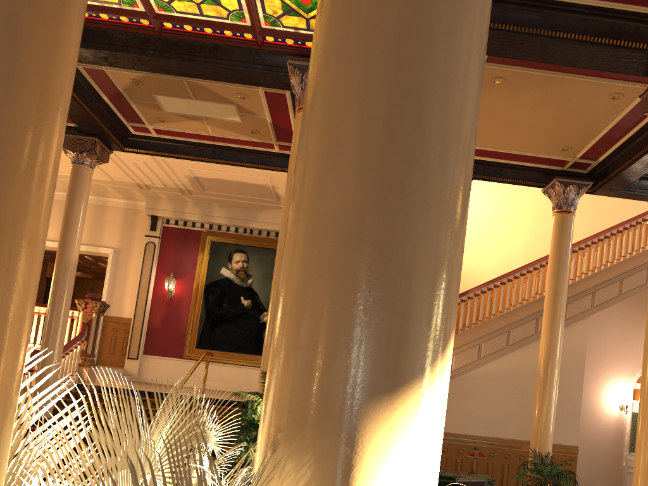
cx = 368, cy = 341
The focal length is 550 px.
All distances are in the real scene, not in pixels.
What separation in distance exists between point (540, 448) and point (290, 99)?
6759 millimetres

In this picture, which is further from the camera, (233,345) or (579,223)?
(579,223)

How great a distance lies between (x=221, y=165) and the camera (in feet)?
37.6

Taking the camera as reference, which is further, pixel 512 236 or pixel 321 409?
pixel 512 236

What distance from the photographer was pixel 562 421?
1121 centimetres

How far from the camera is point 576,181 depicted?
9.17 meters

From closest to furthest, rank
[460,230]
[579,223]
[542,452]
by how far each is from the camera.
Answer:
[460,230] < [542,452] < [579,223]

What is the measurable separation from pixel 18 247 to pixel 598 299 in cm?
1174

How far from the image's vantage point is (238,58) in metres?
6.95

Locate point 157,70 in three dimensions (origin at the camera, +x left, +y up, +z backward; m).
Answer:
(2.81, 3.56, -7.24)

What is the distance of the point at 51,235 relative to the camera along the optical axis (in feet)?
48.3

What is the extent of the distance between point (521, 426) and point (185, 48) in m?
8.81

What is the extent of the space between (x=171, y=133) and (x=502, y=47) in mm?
6419

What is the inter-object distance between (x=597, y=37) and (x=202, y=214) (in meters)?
10.9

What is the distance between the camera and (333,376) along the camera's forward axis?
90 centimetres

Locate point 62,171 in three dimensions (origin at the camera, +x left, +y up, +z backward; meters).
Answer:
(7.26, 4.02, -13.02)

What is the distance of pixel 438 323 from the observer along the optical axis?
3.15ft

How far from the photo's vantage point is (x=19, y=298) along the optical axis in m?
1.04

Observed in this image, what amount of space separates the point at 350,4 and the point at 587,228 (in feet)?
52.3

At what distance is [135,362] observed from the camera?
561 inches

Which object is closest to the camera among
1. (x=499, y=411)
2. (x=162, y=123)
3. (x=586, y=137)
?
(x=586, y=137)

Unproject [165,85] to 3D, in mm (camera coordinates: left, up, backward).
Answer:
(3073, 3818, -8229)

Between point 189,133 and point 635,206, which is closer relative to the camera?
point 189,133
